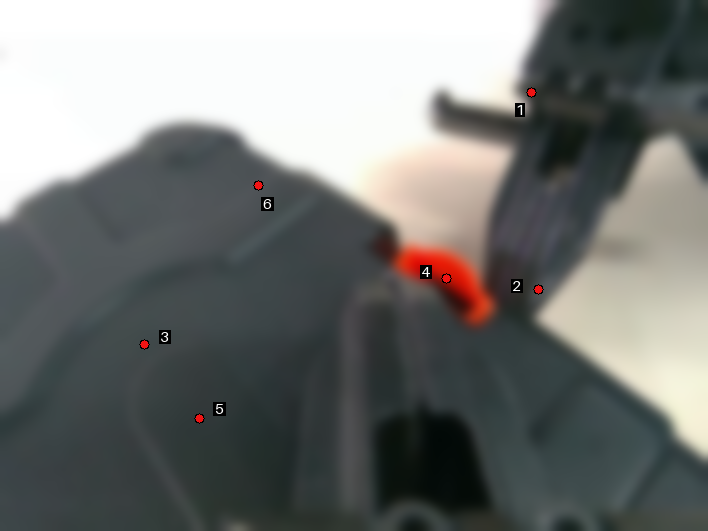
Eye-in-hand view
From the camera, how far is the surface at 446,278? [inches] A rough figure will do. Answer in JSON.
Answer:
{"result_in": 5}
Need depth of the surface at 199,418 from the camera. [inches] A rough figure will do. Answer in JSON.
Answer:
{"result_in": 4}
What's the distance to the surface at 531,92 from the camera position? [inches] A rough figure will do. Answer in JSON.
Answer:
{"result_in": 5}
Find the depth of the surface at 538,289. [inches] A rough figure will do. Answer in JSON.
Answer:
{"result_in": 5}
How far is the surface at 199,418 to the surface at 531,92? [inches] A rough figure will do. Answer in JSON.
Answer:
{"result_in": 5}
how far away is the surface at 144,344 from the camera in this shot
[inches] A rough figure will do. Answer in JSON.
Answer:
{"result_in": 5}
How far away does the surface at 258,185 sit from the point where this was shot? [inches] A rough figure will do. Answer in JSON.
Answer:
{"result_in": 6}
